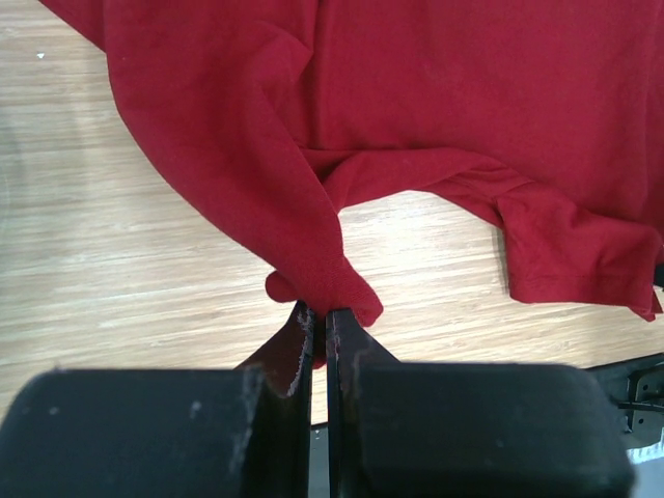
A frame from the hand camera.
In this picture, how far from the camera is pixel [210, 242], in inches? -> roughly 11.6 in
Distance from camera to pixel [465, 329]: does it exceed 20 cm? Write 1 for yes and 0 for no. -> 1
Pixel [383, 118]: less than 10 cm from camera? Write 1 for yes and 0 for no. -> 0
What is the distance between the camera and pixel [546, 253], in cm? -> roughly 33.8 cm
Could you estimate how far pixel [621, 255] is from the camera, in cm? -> roughly 34.4 cm
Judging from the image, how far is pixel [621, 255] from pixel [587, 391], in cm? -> roughly 38.4 cm
